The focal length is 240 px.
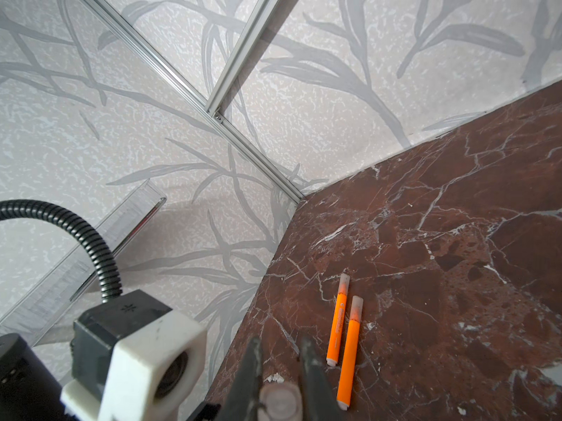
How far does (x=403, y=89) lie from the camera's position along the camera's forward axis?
1.551 feet

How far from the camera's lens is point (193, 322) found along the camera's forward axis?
0.10 meters

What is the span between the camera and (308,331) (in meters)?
0.41

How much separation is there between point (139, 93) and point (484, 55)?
2.500 ft

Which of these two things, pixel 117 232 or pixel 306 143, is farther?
pixel 306 143

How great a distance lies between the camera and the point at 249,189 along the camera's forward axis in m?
0.77

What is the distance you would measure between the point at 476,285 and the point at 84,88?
2.772 feet

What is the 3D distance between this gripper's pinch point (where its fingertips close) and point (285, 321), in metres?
0.41

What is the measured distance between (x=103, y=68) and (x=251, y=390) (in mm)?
810

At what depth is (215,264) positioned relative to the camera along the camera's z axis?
66.2 centimetres

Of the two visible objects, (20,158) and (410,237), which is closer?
(410,237)

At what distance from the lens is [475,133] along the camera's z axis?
39.7cm

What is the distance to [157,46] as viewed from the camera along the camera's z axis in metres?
0.65

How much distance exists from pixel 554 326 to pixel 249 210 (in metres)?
0.65

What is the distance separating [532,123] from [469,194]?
0.12m

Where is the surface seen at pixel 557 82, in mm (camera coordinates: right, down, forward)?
(387, -168, 341)

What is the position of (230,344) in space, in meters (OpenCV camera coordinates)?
(-0.138, 0.340, 0.636)

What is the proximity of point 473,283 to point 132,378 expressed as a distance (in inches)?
12.70

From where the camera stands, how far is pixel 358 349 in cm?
31.9

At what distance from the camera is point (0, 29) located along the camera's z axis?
515 mm

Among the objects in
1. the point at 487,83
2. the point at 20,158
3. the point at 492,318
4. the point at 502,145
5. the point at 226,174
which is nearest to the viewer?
the point at 492,318

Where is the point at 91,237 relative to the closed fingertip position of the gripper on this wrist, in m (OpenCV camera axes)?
(-0.104, -0.037, 0.038)

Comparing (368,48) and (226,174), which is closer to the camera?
(368,48)

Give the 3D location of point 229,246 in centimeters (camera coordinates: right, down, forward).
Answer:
(-15.2, 10.1, 69.7)

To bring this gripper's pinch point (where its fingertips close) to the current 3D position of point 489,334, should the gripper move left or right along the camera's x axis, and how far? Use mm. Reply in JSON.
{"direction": "right", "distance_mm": 202}

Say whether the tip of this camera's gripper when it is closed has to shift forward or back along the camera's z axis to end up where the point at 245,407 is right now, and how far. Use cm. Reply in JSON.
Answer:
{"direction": "back", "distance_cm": 3.5}

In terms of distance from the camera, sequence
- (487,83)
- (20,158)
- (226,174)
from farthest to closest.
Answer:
(226,174) > (20,158) > (487,83)
